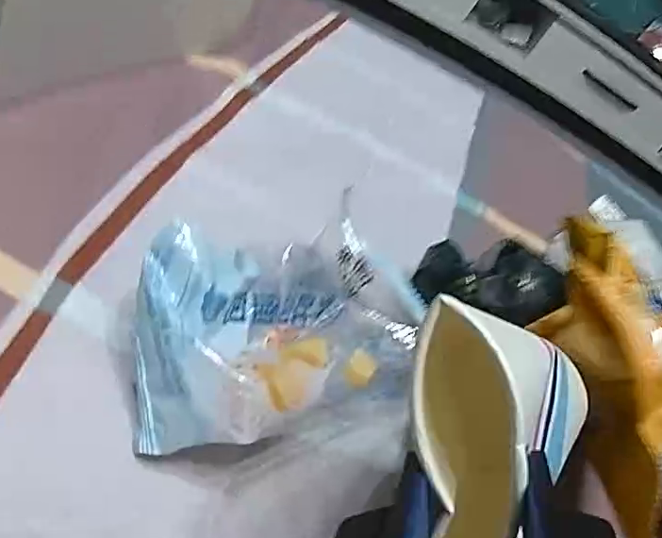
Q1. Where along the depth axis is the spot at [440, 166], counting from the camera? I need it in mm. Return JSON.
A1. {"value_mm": 394}

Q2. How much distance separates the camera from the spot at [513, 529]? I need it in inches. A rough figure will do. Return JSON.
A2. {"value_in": 4}

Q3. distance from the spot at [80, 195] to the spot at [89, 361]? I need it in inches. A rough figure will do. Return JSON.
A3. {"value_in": 3}

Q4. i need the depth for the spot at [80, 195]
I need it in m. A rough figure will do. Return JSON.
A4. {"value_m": 0.25}

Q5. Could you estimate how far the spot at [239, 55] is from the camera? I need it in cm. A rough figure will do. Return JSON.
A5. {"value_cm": 38}

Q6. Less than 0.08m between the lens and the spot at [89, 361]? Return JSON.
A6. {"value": false}

